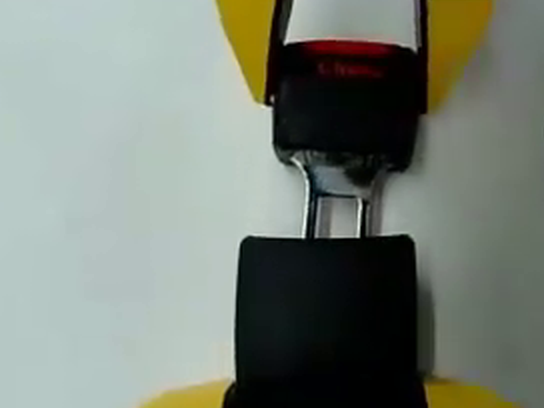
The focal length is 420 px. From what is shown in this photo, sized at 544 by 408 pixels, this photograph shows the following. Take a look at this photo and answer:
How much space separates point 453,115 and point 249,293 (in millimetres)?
103

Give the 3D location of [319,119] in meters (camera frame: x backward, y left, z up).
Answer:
(-0.133, -0.015, 0.027)

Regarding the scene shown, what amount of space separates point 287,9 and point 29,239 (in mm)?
147

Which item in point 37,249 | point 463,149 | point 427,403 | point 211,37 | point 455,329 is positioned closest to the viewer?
point 427,403

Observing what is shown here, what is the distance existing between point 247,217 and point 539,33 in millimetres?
154

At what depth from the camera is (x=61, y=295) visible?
0.517ft

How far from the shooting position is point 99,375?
0.14 meters

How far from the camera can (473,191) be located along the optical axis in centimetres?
13.8

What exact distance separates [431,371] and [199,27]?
0.18 m

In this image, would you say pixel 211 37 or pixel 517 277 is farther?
pixel 211 37

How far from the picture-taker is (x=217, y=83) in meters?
0.18

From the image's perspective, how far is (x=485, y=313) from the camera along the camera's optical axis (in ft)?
0.41

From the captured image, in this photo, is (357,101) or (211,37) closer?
(357,101)

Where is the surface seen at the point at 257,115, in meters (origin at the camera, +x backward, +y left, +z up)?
(-0.167, 0.006, 0.035)

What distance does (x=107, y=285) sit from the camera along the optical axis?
15.5cm

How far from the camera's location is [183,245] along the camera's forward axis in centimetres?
15.4

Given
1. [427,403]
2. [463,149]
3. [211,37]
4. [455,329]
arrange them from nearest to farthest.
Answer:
1. [427,403]
2. [455,329]
3. [463,149]
4. [211,37]

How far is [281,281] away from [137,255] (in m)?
0.07

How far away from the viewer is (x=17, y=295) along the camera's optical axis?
0.16 m

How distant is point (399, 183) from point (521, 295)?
0.193ft

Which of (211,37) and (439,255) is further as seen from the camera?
(211,37)

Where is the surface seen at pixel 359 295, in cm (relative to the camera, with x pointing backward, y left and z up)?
(-10.4, -2.2, -2.3)

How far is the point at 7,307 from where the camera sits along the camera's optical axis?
16.1 cm
